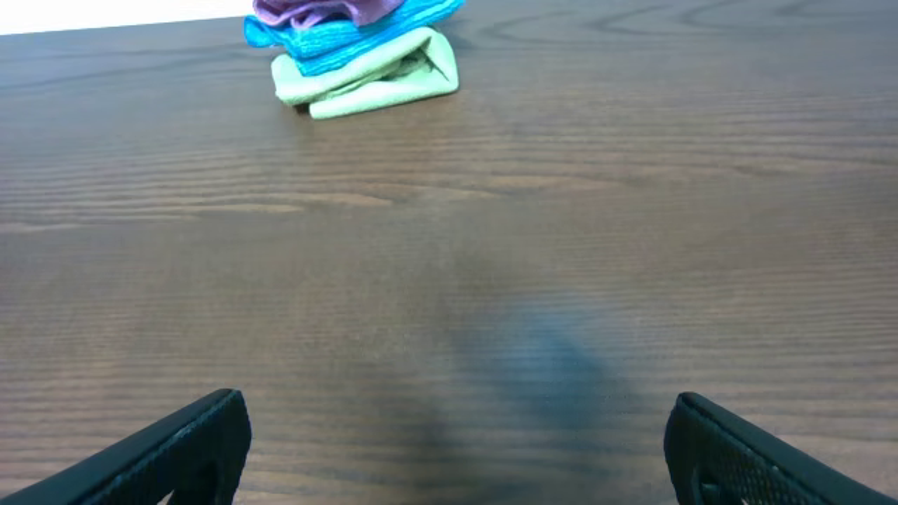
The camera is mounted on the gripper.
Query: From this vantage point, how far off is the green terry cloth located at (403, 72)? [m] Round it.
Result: 0.39 m.
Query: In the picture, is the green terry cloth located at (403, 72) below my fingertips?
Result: No.
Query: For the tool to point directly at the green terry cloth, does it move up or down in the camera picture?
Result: Up.
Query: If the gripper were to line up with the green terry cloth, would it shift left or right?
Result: Left.
